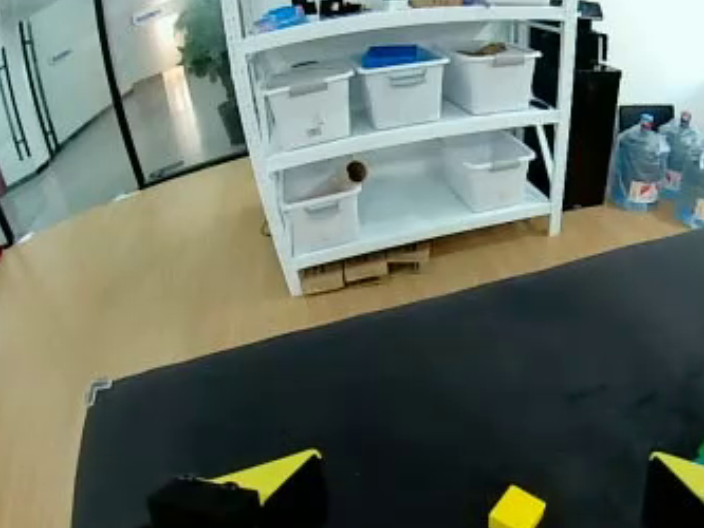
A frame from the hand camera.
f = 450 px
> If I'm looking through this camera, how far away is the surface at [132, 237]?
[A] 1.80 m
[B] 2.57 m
B
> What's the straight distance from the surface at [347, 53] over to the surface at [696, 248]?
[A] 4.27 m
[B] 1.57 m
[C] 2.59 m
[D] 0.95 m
B
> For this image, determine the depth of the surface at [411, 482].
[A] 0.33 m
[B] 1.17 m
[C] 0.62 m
A
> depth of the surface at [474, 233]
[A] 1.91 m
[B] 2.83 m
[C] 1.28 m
A
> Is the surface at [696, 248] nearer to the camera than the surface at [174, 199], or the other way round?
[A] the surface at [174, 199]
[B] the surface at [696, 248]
B
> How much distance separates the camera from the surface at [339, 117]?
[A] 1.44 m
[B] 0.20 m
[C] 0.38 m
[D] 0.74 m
A
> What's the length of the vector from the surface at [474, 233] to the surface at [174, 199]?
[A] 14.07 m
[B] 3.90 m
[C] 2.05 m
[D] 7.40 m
C
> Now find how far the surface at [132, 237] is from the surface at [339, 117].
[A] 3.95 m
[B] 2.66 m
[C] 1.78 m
C
